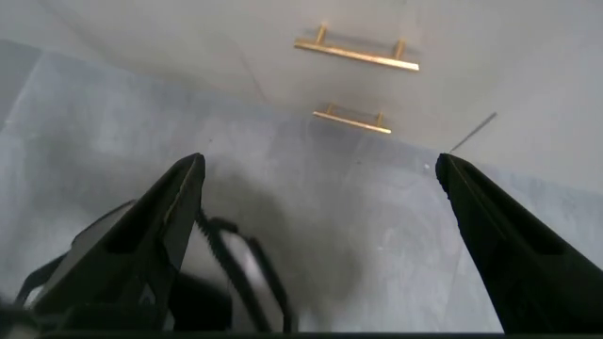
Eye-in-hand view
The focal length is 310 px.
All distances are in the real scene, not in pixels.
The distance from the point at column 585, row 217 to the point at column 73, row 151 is 133.3 centimetres.
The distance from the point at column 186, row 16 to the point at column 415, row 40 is 30.4 centimetres.
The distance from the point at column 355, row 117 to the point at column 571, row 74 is 29.6 centimetres.
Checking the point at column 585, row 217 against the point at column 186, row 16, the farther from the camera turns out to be the point at column 585, row 217.
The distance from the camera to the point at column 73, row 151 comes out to 88.8 centimetres.
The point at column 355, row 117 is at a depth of 54.2 centimetres.
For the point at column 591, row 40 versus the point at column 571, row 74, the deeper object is the point at column 571, row 74.
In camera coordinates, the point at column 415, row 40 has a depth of 32.1 centimetres.
